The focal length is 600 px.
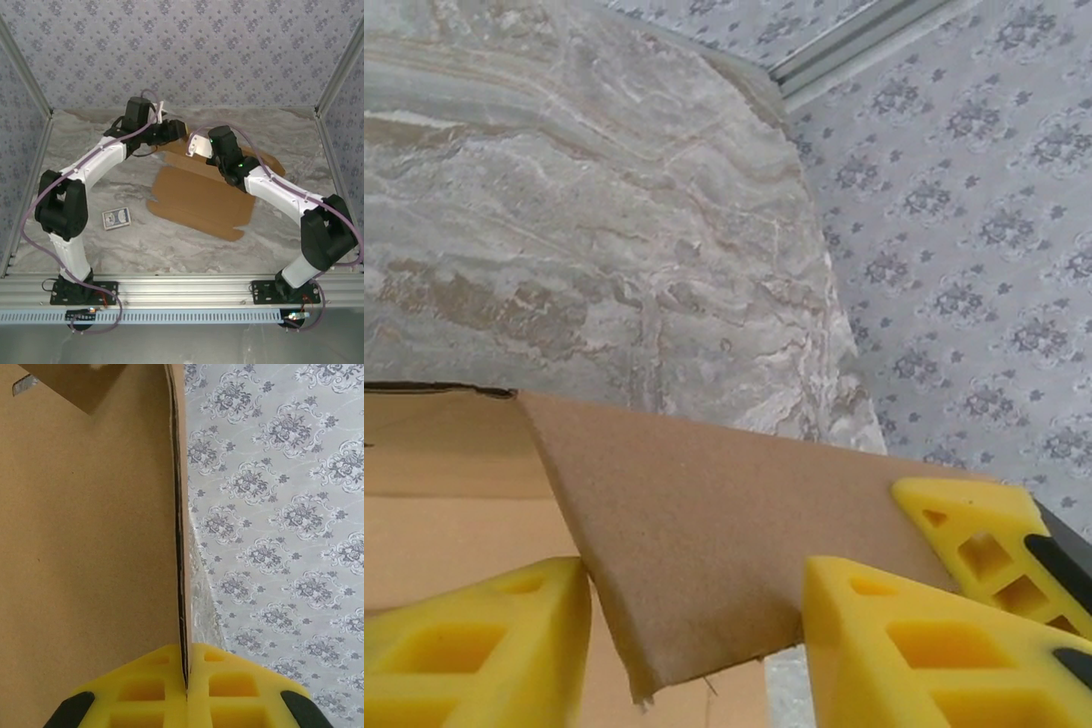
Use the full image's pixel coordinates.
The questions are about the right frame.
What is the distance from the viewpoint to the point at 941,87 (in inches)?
24.72

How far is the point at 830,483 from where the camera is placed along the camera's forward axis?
14.6 cm

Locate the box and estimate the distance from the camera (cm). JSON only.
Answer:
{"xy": [695, 531], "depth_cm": 9.4}

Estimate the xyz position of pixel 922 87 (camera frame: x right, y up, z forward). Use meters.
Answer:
(0.204, 0.292, 0.638)

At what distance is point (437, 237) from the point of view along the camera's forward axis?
29.5 centimetres

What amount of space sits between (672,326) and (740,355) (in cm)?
7.9

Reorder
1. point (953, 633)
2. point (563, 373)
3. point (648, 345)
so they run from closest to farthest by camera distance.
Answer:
point (953, 633) → point (563, 373) → point (648, 345)

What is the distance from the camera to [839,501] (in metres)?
0.142

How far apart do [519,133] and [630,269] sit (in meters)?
0.109

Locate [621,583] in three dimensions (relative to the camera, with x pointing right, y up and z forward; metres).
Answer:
(-0.014, -0.029, 0.077)

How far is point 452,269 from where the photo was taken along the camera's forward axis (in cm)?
29.7

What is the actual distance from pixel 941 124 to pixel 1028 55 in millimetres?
93

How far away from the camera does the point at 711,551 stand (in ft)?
0.308

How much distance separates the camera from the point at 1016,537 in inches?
5.99

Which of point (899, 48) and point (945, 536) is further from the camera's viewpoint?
point (899, 48)

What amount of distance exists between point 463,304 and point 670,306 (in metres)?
0.162

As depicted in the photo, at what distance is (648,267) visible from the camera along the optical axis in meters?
0.419

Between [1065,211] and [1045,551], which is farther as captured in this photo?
[1065,211]
